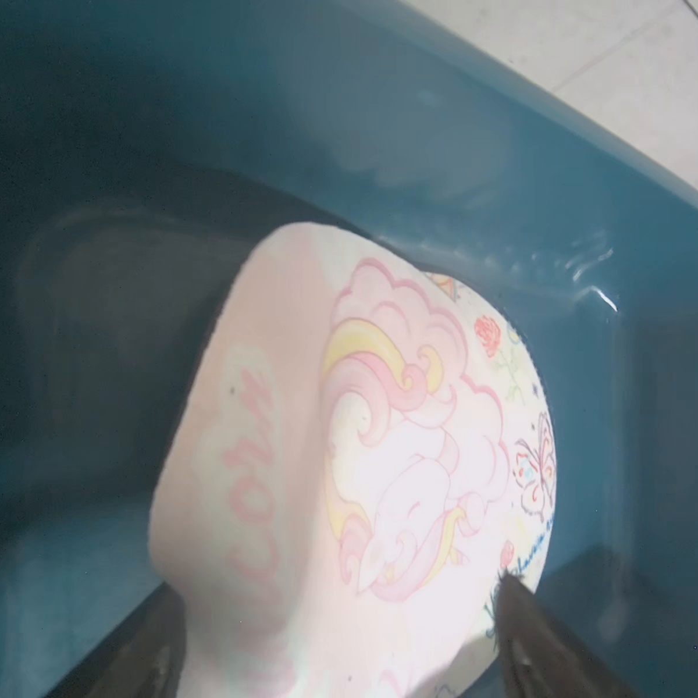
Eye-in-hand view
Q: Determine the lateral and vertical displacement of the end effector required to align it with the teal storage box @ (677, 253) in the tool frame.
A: right 0.174 m / up 0.042 m
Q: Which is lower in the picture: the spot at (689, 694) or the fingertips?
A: the spot at (689, 694)
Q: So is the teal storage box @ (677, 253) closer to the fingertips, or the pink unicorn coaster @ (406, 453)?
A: the pink unicorn coaster
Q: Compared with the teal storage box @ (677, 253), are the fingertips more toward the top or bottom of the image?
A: bottom
